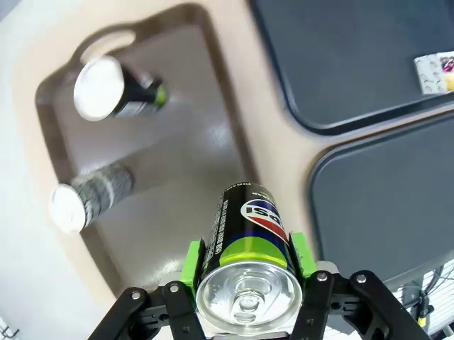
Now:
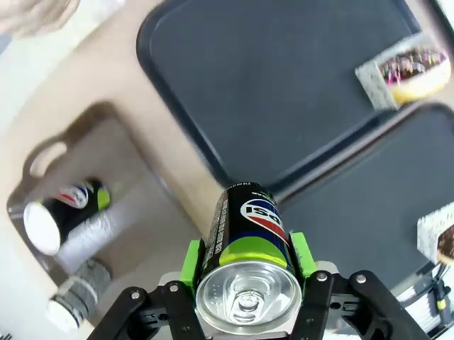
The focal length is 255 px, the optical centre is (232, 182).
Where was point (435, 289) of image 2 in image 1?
[420, 304]
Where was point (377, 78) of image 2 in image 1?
[436, 64]
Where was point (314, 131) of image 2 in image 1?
[374, 94]
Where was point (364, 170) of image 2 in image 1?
[406, 145]
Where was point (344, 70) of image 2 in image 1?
[407, 55]
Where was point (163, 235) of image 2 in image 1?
[207, 152]
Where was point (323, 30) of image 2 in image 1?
[397, 19]
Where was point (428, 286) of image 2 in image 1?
[415, 299]
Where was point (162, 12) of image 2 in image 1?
out of view
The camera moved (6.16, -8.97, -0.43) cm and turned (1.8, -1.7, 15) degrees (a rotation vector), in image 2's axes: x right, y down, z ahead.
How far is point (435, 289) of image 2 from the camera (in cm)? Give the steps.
Match in image 1: (420, 304)
Lens distortion: too large to triangulate
Depth by eye ≈ 51.6 cm
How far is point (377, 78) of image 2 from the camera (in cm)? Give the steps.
Match in image 1: (436, 64)
Lens distortion: too large to triangulate
Depth by eye ≈ 22.2 cm
